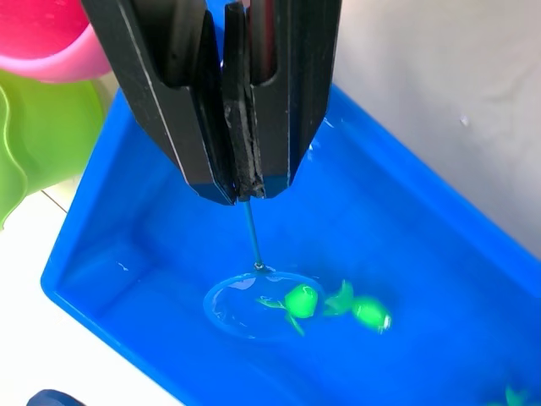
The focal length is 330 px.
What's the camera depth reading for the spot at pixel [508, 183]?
Roughly 0.174 meters.
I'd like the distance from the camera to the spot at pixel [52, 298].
Estimated at 0.204 meters.
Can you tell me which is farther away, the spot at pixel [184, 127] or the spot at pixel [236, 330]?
The spot at pixel [236, 330] is further away.
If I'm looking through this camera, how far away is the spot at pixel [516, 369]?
The spot at pixel [516, 369] sits about 0.198 meters away.
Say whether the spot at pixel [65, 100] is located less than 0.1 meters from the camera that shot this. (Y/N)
N.
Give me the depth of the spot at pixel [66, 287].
Looks like 0.206 meters.
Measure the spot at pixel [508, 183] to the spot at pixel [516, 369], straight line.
Looks like 0.115 meters.
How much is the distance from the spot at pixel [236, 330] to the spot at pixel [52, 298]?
roughly 0.119 meters
